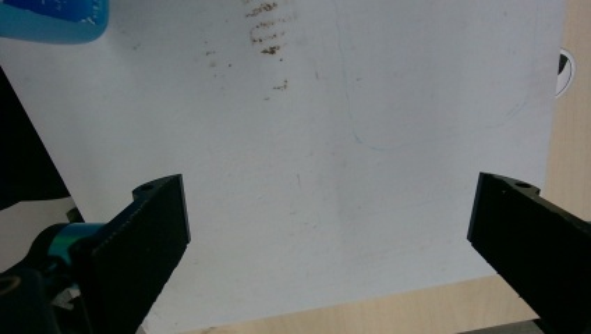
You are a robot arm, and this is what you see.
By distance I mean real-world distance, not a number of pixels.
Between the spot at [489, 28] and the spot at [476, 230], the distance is 26 cm.
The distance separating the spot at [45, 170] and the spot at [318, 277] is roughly 34 cm.
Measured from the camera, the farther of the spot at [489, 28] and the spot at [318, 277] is the spot at [318, 277].
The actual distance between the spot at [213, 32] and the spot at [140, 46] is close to 7 cm.
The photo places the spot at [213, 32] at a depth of 26 cm.
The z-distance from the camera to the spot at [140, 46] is 27 cm.
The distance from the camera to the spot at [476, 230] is 10 cm.
